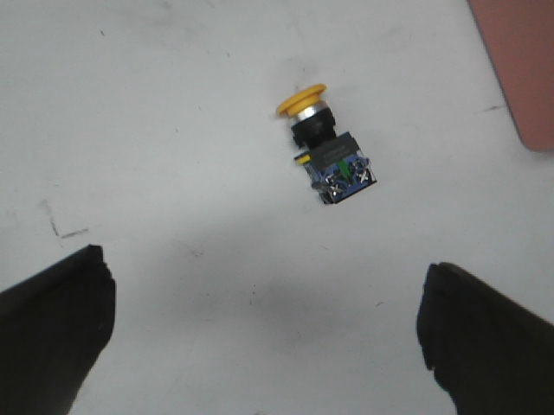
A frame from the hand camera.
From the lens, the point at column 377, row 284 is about 29.8 centimetres away.
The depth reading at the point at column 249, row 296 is 28.7 centimetres.
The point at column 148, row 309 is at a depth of 27.9 centimetres.
